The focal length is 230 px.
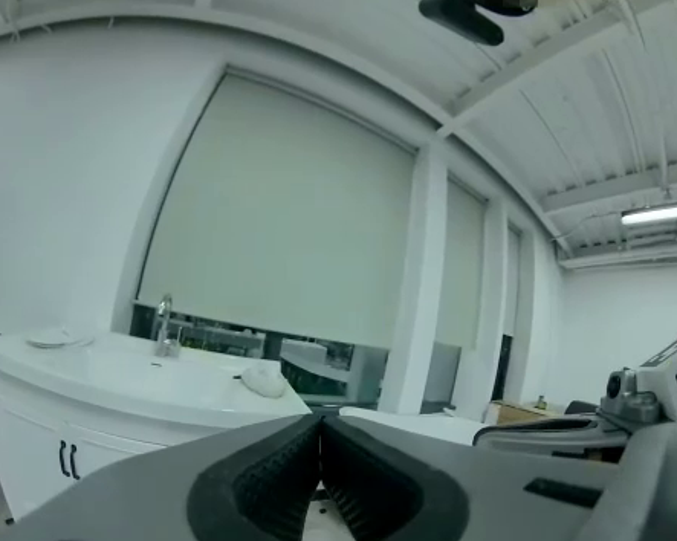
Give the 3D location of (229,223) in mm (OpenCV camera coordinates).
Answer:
(-572, -261, 1155)

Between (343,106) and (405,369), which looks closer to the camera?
(405,369)

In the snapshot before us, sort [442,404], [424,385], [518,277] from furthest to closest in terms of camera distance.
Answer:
[518,277], [442,404], [424,385]

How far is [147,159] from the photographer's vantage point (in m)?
0.850

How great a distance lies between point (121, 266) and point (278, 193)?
898 mm

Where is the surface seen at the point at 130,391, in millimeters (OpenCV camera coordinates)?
(-482, 270, 366)

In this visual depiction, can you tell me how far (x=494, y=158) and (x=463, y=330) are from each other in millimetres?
1624

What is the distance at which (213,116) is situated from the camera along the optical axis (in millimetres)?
1176

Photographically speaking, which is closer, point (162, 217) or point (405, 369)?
point (162, 217)

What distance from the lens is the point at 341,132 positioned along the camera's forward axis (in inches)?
61.48

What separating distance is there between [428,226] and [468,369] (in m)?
1.400

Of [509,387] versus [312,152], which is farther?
[509,387]

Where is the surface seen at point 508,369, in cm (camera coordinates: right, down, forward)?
(202.0, 108.5, 225.3)

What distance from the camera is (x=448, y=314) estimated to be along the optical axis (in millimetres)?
1817

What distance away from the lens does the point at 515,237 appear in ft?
8.507

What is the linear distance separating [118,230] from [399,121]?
193.0 cm

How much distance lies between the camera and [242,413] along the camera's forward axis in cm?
46.5

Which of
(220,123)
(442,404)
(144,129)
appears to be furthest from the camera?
(442,404)

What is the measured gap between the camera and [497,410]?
56.42 inches

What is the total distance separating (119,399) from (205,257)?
0.843m

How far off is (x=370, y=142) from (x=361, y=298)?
1.165 m

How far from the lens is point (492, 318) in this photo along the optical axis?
1.915 m

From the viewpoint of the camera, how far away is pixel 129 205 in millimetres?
794
